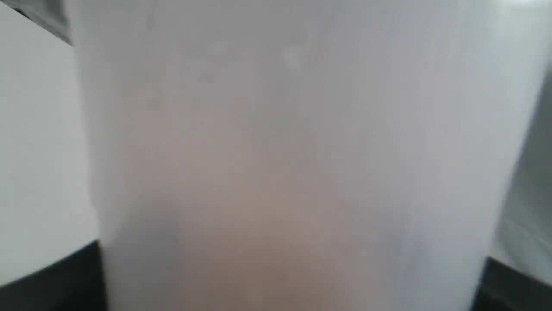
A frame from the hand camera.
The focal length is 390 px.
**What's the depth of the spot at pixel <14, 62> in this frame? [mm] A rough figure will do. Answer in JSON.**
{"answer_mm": 573}

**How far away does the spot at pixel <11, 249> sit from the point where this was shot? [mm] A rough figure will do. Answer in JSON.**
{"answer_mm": 385}

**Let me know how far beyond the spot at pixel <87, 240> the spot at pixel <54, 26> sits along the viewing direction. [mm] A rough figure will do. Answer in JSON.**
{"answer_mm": 250}

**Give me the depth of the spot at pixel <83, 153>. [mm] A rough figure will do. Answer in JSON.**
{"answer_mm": 496}

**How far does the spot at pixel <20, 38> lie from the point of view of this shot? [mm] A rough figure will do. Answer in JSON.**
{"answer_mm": 617}

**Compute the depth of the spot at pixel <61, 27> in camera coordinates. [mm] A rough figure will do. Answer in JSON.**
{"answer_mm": 670}

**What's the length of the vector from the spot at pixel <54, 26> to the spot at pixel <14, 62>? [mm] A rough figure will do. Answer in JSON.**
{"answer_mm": 124}

